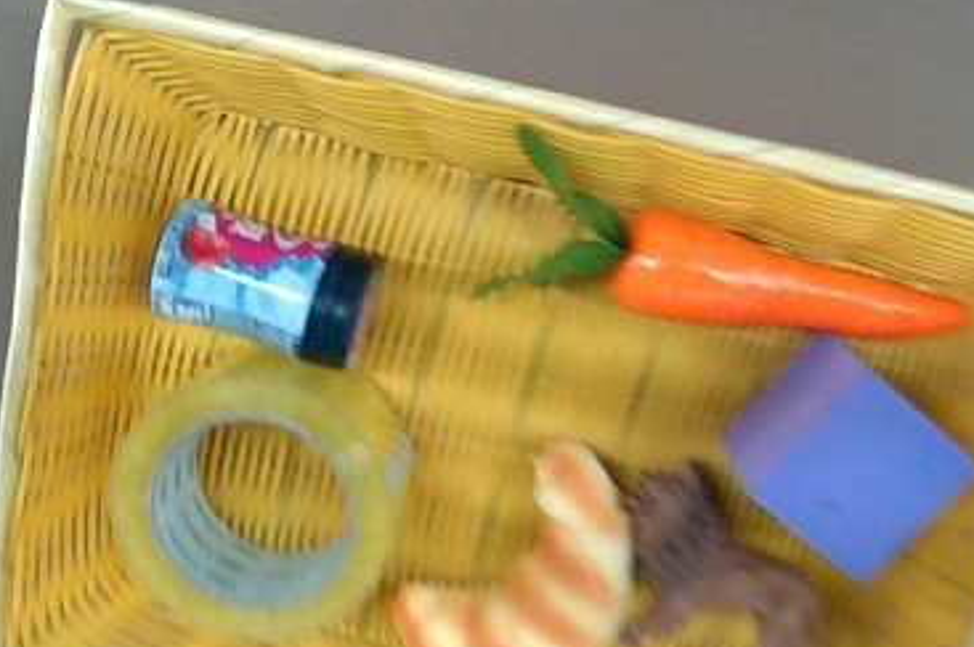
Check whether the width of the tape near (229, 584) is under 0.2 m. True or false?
true
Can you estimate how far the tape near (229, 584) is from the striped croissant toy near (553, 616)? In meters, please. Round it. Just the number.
0.13
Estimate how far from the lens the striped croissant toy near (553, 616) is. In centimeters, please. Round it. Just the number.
42
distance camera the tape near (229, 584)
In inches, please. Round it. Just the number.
16
